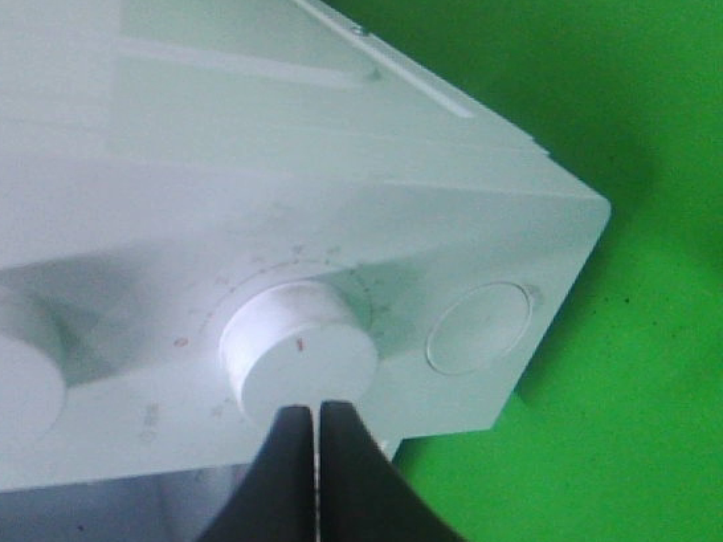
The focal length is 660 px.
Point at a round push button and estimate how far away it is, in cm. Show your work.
Location: (480, 329)
Opposite edges: (434, 369), (524, 290)
Apparent size = √((524 − 434)² + (369 − 290)²) = 120 px
True size ≈ 3.4 cm
Distance from the camera = focal length × true size ÷ apparent size = 660 × 3.4 ÷ 120 = 18.7 cm
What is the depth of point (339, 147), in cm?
16.1
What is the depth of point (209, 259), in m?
0.14
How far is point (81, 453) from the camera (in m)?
0.17
